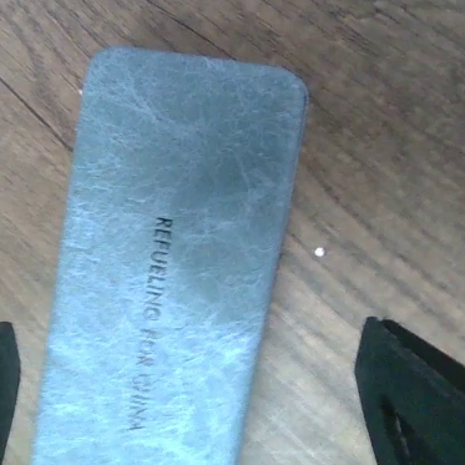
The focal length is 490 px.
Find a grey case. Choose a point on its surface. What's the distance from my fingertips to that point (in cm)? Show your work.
Where the fingertips would meet: at (187, 348), depth ≈ 9.5 cm
Grey case: at (186, 148), depth ≈ 14.0 cm
Forward = object depth − fingertip depth = 14.0 − 9.5 = 4.5 cm
Right of the fingertips ≈ 0.0 cm
Down from the fingertips ≈ -4.1 cm
Straight-line distance = √(forward² + right² + down²) = √(4.5² + 0.0² + (-4.1)²) = 6.1 cm
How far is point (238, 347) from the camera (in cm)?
14.0
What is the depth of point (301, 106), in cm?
13.4
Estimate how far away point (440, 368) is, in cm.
7.2
